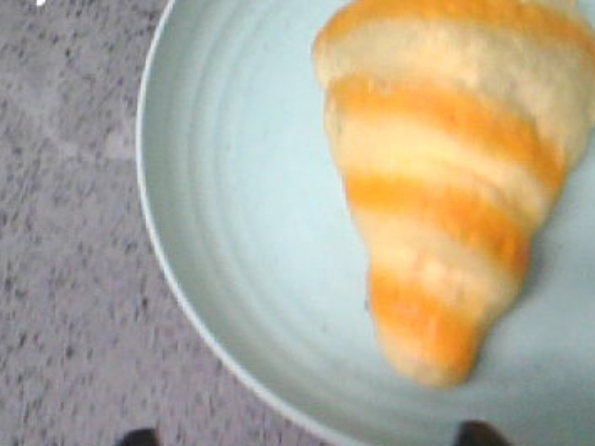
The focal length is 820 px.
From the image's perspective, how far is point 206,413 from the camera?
0.808 ft

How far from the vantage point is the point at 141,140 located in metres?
0.246

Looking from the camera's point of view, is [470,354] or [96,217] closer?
[470,354]

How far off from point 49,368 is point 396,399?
10.8cm

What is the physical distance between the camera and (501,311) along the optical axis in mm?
226

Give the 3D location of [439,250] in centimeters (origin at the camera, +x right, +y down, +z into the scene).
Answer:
(3.8, 0.7, 21.7)

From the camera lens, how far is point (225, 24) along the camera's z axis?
0.270 m

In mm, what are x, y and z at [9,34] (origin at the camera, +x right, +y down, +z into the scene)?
(-101, -66, 295)

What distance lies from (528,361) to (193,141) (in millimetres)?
123

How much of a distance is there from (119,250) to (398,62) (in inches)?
4.25

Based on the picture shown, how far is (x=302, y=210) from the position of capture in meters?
0.259

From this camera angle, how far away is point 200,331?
23.7 centimetres

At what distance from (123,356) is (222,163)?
0.224 feet

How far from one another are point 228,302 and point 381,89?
79 millimetres

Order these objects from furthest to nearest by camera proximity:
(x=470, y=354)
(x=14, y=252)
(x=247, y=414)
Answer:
(x=14, y=252), (x=247, y=414), (x=470, y=354)

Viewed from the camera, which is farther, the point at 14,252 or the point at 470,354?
the point at 14,252

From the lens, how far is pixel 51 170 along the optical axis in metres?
0.277

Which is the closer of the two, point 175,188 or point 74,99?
point 175,188

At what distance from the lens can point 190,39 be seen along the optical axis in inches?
10.38

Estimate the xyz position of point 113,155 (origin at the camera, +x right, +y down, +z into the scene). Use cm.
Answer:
(-6.1, -2.2, 27.6)

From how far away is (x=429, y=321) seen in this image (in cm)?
21.9

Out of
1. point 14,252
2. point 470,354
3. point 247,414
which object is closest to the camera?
point 470,354
